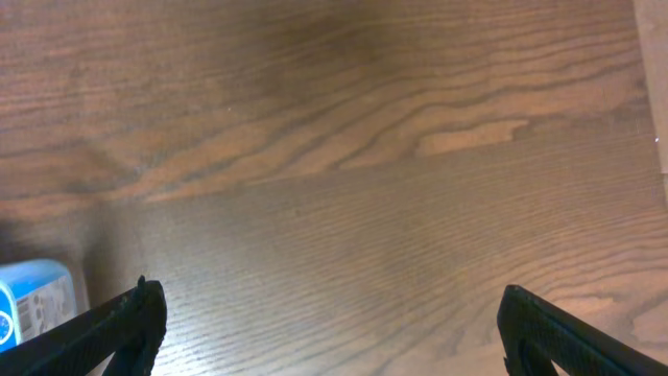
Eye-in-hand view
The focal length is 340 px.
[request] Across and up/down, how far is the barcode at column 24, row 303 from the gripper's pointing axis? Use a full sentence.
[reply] In the gripper's frame, pointing the fingers straight at the barcode at column 24, row 303 calls for a shift of 6.9 inches to the left and 2.7 inches down.
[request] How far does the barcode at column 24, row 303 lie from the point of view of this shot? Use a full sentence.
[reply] The distance between the lens and the barcode at column 24, row 303 is 7.5 inches.
